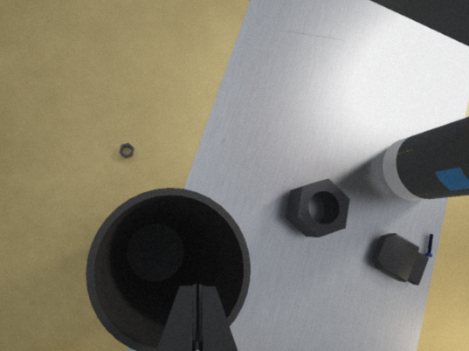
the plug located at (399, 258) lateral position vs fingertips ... right: 6 inches
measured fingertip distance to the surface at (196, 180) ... 6 inches
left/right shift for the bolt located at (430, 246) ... right: 8 inches
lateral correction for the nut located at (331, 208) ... right: 4 inches
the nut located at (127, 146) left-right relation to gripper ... left
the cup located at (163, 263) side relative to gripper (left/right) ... left
